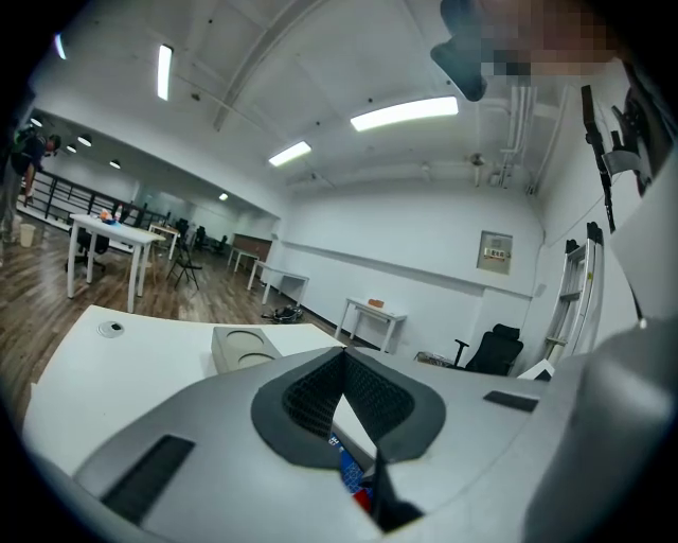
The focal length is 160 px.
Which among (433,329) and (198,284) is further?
(198,284)

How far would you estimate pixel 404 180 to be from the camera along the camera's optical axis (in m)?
2.68

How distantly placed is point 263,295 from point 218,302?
1.38 meters

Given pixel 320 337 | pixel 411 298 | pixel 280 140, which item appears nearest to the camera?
pixel 320 337

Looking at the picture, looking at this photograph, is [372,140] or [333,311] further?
[333,311]

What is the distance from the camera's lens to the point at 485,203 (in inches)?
72.05

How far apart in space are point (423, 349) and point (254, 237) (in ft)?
19.77

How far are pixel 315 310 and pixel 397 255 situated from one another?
2.06 m

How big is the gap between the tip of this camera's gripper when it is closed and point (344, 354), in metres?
0.01

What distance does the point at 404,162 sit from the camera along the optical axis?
2261 mm

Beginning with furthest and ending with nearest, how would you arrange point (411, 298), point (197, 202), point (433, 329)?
1. point (197, 202)
2. point (411, 298)
3. point (433, 329)

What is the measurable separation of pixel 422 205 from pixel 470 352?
2.33 meters

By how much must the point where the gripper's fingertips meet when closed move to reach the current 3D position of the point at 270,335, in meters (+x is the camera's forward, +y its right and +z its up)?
(0.375, -0.243, -0.166)

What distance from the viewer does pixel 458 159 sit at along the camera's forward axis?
1.75 m

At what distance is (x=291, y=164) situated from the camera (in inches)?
141.27

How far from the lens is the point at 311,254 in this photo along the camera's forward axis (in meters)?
3.82

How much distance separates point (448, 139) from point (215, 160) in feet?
15.61

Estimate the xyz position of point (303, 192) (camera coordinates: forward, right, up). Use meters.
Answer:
(4.485, -1.144, 2.313)

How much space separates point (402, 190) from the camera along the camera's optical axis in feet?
8.77

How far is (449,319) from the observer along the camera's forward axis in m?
1.96

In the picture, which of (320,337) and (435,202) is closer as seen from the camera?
(320,337)

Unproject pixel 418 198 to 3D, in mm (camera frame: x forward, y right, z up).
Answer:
(2467, 1320, 1209)

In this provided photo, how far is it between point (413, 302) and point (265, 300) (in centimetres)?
267.9

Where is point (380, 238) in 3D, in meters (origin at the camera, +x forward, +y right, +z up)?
(2.764, 0.691, 0.555)

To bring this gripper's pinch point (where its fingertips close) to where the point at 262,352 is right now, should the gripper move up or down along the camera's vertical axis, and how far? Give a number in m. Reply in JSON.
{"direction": "down", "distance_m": 0.109}

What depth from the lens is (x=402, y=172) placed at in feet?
8.30

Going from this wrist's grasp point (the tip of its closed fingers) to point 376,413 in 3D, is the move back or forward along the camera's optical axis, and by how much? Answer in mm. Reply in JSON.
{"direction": "back", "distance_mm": 44}
